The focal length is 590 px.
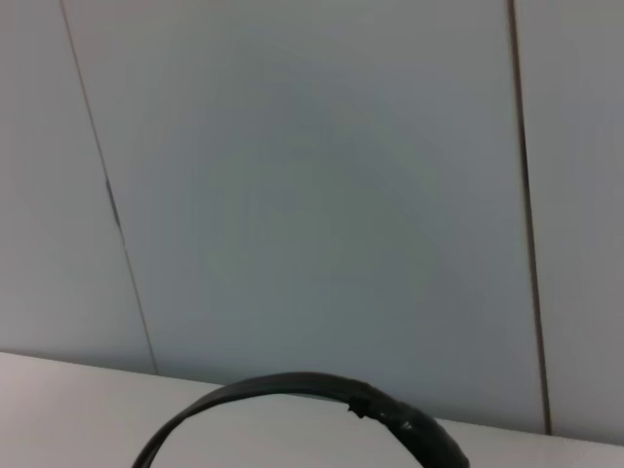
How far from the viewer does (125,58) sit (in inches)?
19.98

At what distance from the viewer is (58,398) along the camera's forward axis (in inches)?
23.14

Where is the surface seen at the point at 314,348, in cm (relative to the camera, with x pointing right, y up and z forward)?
(-0.4, -9.6, 50.1)

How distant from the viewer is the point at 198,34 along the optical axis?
1.505ft

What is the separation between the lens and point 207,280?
54.2cm

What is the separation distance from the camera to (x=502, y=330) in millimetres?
407

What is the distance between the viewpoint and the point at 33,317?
2.280ft

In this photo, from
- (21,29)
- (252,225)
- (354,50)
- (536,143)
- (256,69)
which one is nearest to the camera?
(536,143)

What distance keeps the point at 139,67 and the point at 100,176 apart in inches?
4.85

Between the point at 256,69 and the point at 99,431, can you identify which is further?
the point at 99,431

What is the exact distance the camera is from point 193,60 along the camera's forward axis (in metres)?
0.469

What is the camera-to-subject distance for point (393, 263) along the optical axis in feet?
1.426

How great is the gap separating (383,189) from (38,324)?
0.483 meters

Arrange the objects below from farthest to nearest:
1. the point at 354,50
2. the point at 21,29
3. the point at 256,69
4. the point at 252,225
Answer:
the point at 21,29 > the point at 252,225 > the point at 256,69 > the point at 354,50

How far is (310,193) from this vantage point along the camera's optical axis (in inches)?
17.80

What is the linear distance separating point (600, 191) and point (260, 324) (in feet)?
0.980

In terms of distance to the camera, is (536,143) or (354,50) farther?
(354,50)

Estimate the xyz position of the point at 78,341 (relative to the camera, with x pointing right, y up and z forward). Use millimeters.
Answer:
(-270, -119, 668)

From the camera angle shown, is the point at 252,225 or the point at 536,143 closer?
the point at 536,143

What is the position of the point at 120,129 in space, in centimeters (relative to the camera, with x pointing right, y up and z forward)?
(-17.9, 9.6, 53.7)

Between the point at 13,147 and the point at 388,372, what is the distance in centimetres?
44.8

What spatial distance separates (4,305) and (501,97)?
626mm

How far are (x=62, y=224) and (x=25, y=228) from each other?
0.062 meters
